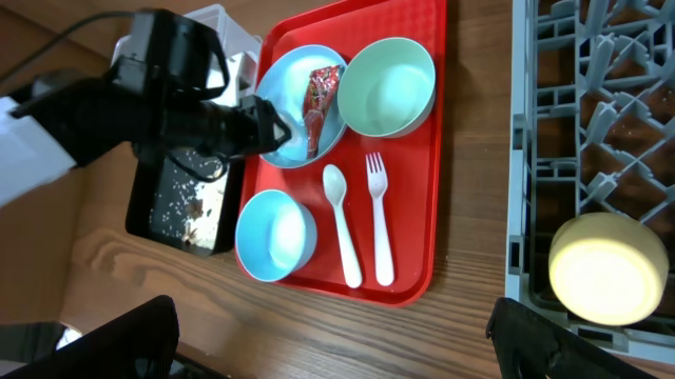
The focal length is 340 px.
what sideways move puts the gripper in line with the white fork seen at (x=378, y=183)? A rough figure will do.
right 2 in
what is distance of the white fork seen at (x=378, y=183) to the camera
A rough figure will do.
approximately 16 in
From what the wrist cam shows, up or down to be dead-on the light green bowl seen at (x=387, y=82)?
up
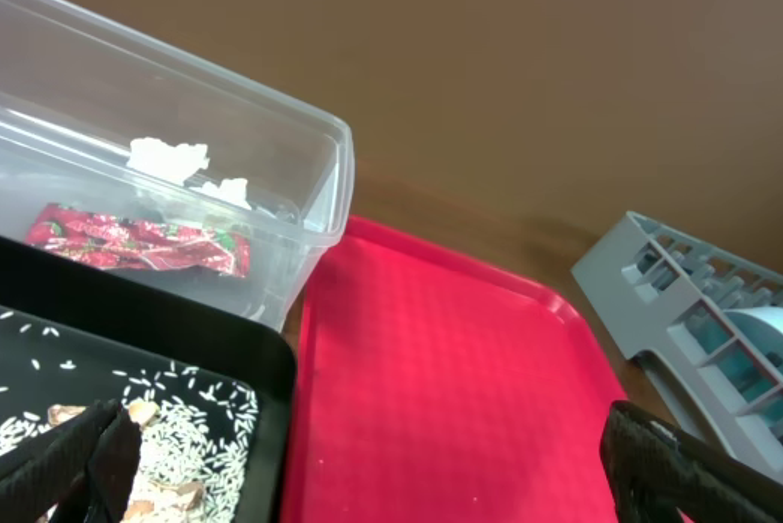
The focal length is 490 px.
what is distance of the red tray seen at (x=457, y=387) to the camera
A rough figure will do.
approximately 14 in
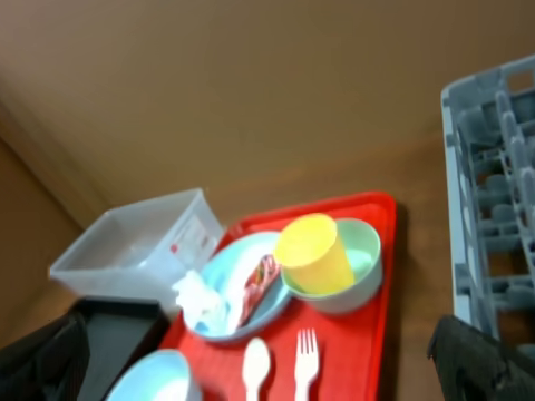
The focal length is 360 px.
what is distance of the red tray seen at (x=349, y=333) to the camera
A rough figure will do.
approximately 15 in
